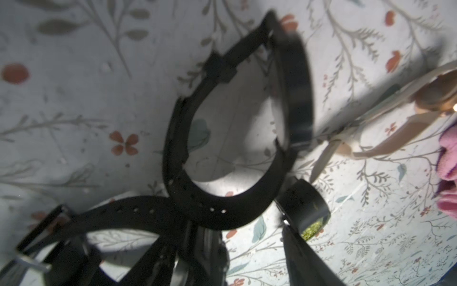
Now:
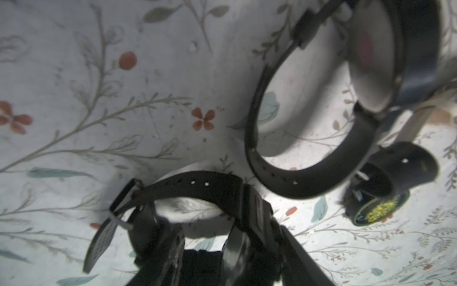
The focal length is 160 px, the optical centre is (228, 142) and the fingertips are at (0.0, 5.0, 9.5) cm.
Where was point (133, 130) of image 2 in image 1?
[28, 154]
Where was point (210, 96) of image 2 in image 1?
[131, 119]
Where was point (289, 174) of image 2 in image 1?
[220, 202]
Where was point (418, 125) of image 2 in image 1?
[328, 156]
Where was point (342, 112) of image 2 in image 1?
[272, 141]
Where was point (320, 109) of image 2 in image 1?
[251, 137]
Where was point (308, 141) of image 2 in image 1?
[242, 166]
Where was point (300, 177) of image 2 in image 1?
[228, 206]
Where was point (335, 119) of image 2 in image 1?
[265, 146]
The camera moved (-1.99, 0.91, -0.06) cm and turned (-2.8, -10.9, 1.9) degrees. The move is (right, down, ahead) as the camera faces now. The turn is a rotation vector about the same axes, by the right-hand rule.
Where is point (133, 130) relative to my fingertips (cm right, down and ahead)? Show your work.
Match in image 1: (28, 154)
Lens distortion: small
With the camera's turn undone = (28, 154) rotated by (2.8, 10.9, -1.9) degrees = (92, 150)
Parallax in x = 92 − 133 = -41 px
Pixels from centre = 92 − 228 = -136 px
Depth = (focal length × move right − pixels from centre × move ahead) / parallax = (160 × (-1.99) − (-136) × (-0.06)) / (-41) = (-318.4 − 8.16) / (-41) = -326.56 / (-41) = 8.0 cm
Right of the camera = (x − centre x) × depth / focal length = (133 − 228) × 8.0 / 160 = -4.8 cm
Down from the camera = (y − centre y) × depth / focal length = (130 − 142) × 8.0 / 160 = -0.6 cm
From the fingertips = (right, down, depth) − fingertips = (-4.8, -0.6, 8.0) − (0.0, 5.0, 9.5) = (-4.8, -5.6, -1.5) cm
Between the fingers? no
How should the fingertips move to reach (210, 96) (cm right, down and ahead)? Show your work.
Match in image 1: (131, 119)
Lens distortion: small
With the camera's turn undone = (131, 119) rotated by (2.8, 10.9, -1.9) degrees = (167, 116)
Parallax in x = 167 − 210 = -43 px
Pixels from centre = 167 − 228 = -61 px
Depth = (focal length × move right − pixels from centre × move ahead) / parallax = (160 × (-1.99) − (-61) × (-0.06)) / (-43) = (-318.4 − 3.66) / (-43) = -322.06 / (-43) = 7.5 cm
Right of the camera ≈ -0.8 cm
Down from the camera ≈ -2.0 cm
From the fingertips = (right, down, depth) − fingertips = (-0.8, -2.0, 7.5) − (0.0, 5.0, 9.5) = (-0.8, -7.0, -2.0) cm
Between the fingers? no
